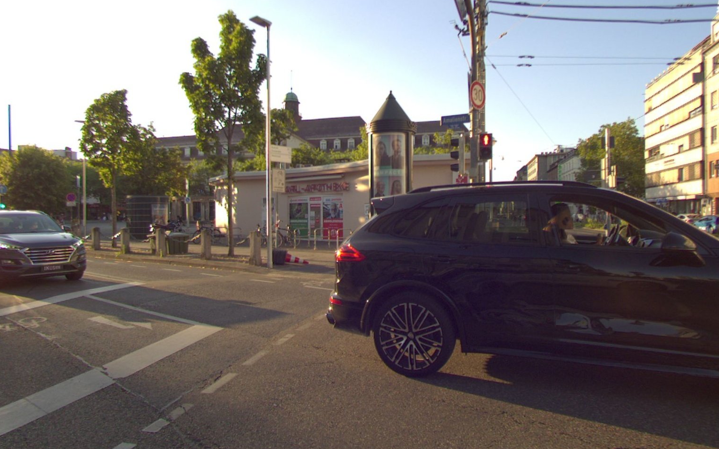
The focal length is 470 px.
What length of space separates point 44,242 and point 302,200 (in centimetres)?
1711

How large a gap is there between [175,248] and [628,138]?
81775 millimetres

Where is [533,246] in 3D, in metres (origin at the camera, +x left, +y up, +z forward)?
(-1.42, -0.17, 3.89)

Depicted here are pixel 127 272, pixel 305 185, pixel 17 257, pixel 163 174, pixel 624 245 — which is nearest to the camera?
pixel 624 245

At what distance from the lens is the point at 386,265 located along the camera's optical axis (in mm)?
4230

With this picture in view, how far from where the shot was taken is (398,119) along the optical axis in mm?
14925

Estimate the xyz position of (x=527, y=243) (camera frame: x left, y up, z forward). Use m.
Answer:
(-1.38, -0.15, 3.92)

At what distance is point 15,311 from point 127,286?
8.49 feet

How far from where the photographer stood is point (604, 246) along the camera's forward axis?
451 cm

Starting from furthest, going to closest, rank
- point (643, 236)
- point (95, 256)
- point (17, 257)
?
point (95, 256) > point (17, 257) > point (643, 236)

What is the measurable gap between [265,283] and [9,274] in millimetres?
5317

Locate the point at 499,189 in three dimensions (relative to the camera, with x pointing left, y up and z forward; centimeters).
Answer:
(-120, 29, 408)

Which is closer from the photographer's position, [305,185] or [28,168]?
[305,185]

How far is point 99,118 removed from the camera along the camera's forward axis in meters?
20.7

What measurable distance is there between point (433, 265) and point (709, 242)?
2208 mm

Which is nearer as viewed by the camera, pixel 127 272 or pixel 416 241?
pixel 416 241

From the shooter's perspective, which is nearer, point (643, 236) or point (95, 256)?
point (643, 236)

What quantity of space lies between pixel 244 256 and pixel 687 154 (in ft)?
180

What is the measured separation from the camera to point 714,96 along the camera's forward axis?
155 feet

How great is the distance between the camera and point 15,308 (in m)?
7.71

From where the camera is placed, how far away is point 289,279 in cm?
1178

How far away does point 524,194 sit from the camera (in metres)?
4.02

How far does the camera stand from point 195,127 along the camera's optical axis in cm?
1579
